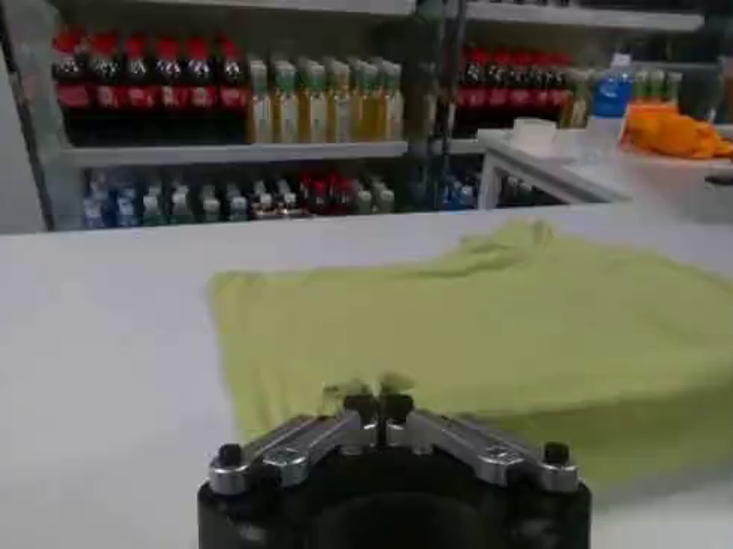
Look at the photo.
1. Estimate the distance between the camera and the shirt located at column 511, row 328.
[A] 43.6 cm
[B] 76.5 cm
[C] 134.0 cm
[A] 43.6 cm
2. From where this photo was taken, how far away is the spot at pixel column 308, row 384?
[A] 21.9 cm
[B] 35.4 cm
[B] 35.4 cm
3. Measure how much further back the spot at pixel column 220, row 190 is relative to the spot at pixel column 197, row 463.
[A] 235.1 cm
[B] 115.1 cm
[B] 115.1 cm
